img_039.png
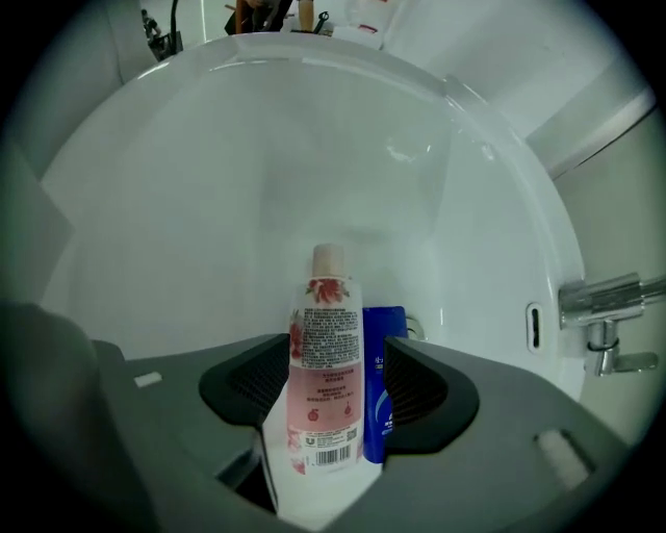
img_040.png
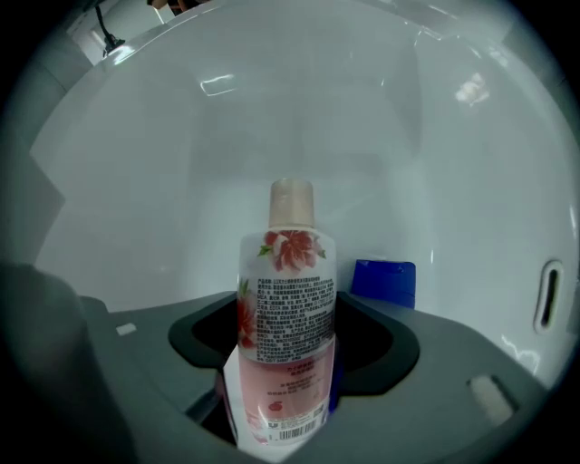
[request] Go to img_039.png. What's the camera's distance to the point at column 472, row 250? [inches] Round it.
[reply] 6 inches.
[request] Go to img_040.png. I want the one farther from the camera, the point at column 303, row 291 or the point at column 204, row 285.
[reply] The point at column 204, row 285.
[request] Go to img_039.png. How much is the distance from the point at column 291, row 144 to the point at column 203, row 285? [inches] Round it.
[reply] 8 inches.
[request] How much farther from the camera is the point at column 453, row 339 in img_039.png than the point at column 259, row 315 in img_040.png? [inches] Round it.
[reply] 4 inches.
